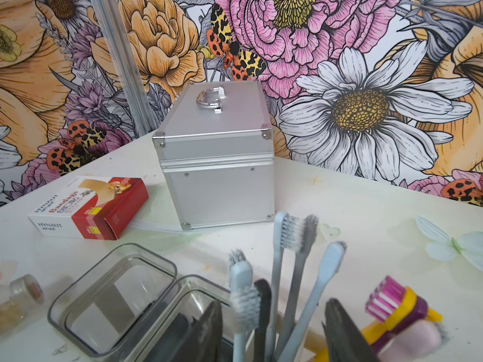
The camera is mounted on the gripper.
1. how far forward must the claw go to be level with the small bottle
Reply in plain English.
4.2 inches more.
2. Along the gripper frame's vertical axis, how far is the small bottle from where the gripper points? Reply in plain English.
Target offset 6.1 inches down.
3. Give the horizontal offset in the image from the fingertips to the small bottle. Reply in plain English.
Approximately 12.0 inches left.
